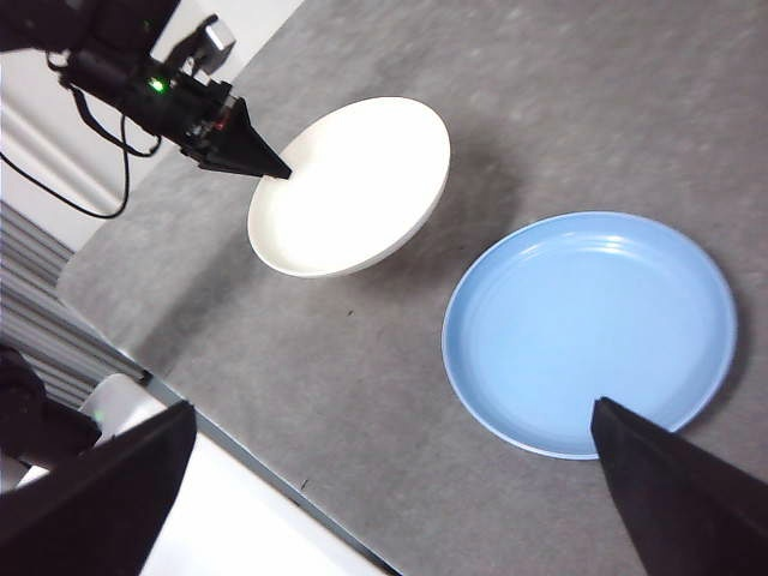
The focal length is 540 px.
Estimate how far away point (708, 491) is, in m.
0.083
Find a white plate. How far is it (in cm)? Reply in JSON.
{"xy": [351, 184], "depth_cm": 50.2}
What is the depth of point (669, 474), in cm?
9.2
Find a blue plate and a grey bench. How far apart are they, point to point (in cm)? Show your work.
Blue plate: at (591, 331), depth ~ 40.3 cm
Grey bench: at (360, 385), depth ~ 46.4 cm
Difference across the image ~ 18.2 cm
Depth difference = 46.4 - 40.3 = 6.1 cm
Distance = sqrt(difference across the image**2 + depth difference**2) = sqrt(18.2**2 + 6.1**2) = 19.2 cm
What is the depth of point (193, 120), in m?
0.424
